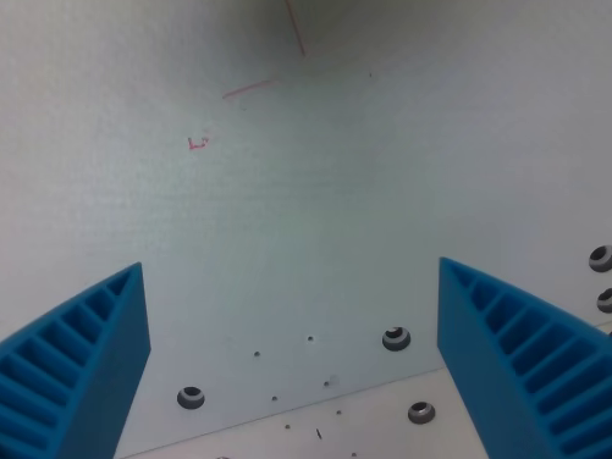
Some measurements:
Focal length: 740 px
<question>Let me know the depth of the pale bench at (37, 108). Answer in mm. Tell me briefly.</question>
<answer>The pale bench at (37, 108) sits 311 millimeters from the camera.</answer>
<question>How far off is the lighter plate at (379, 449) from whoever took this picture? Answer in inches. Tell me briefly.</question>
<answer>From the lens, the lighter plate at (379, 449) is about 15.5 inches away.</answer>
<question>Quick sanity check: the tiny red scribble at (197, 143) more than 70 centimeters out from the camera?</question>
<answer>no</answer>
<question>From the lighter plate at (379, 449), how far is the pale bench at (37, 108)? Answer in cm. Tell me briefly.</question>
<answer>The lighter plate at (379, 449) and the pale bench at (37, 108) are 24.2 centimeters apart.</answer>
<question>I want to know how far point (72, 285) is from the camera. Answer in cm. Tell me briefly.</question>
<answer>The estimated depth of point (72, 285) from the camera is 34.7 centimeters.</answer>
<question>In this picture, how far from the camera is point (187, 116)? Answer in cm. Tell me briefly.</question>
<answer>Looking through the camera, point (187, 116) is about 31.6 centimeters away.</answer>
